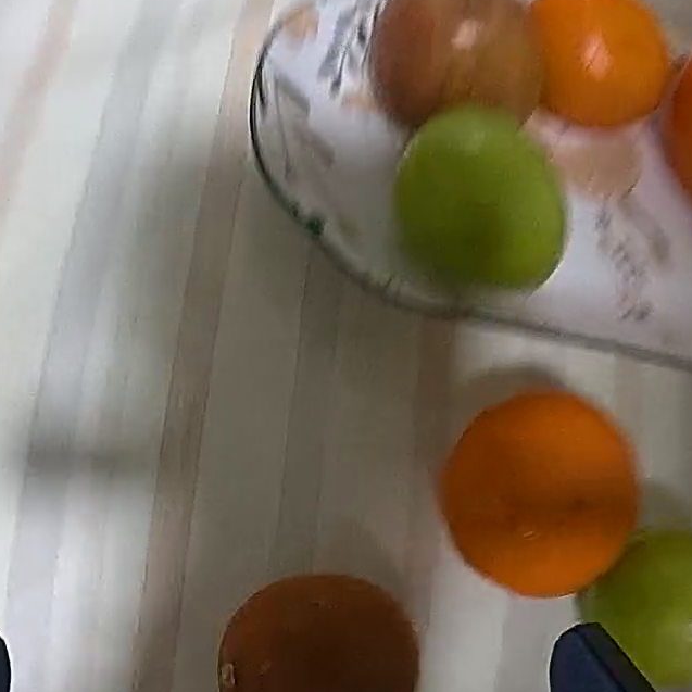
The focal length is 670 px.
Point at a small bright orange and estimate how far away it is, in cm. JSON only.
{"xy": [606, 57], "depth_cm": 19.5}
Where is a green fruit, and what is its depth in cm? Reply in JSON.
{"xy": [479, 204], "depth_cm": 17.9}
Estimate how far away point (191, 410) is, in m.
0.22
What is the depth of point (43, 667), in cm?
19.9
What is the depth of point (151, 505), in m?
0.21
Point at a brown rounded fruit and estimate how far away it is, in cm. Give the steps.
Location: (316, 659)
Edges: (218, 667), (417, 667)
Size in the image = 417 - 218 = 199 px
Real size ≈ 5.3 cm
Depth = focal length × real size / size in the image = 670 × 5.3 / 199 = 17.8 cm
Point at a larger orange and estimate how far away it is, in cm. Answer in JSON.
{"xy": [540, 483], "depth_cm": 17.3}
